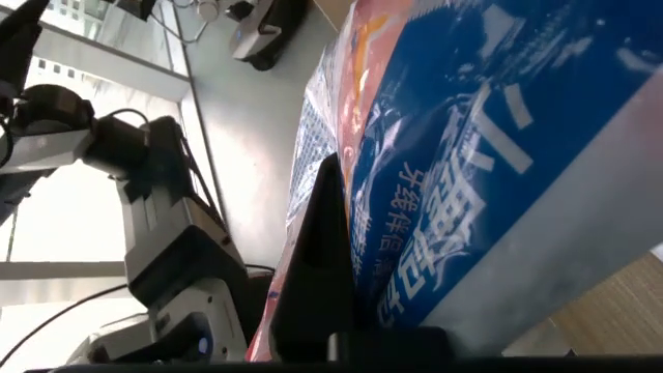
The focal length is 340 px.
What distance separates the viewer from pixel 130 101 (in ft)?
9.12

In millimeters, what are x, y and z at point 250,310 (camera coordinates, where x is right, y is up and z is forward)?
(-99, -153, 412)

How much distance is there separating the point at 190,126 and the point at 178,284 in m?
2.36

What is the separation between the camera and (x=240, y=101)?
2.16 meters

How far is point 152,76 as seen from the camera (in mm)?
2585

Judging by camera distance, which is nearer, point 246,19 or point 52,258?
point 52,258

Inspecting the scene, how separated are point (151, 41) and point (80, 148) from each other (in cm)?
328.0

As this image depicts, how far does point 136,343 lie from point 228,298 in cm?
13.1

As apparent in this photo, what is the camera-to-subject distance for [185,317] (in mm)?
397

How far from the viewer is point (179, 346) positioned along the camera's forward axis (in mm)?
404

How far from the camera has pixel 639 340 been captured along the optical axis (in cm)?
22.7

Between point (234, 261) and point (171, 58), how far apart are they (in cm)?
304.8

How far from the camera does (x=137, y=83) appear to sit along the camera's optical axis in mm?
2591

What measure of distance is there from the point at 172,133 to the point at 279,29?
1.43 m

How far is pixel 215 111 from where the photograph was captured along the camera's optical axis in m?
2.37

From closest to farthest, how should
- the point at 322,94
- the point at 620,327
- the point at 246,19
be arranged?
the point at 322,94, the point at 620,327, the point at 246,19

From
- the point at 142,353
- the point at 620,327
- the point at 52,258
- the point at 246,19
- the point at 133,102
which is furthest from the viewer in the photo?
the point at 133,102

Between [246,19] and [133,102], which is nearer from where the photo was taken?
[246,19]

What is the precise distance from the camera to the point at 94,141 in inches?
18.78

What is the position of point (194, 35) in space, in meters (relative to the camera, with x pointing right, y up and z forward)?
(-1.149, 1.256, 2.820)

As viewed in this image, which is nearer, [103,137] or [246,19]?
[103,137]

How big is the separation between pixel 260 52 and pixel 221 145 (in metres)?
0.69

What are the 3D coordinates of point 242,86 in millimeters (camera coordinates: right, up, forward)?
(-570, 639, 2183)
